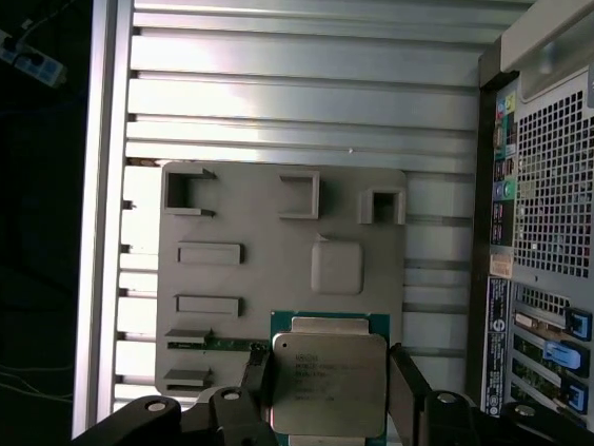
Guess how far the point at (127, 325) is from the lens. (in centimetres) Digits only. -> 38.2
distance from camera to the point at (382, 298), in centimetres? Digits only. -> 36.9
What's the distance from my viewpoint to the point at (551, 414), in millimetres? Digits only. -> 100
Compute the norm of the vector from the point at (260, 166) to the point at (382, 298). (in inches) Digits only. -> 6.3
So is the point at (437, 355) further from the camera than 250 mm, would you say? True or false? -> true
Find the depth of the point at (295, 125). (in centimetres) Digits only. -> 37.7
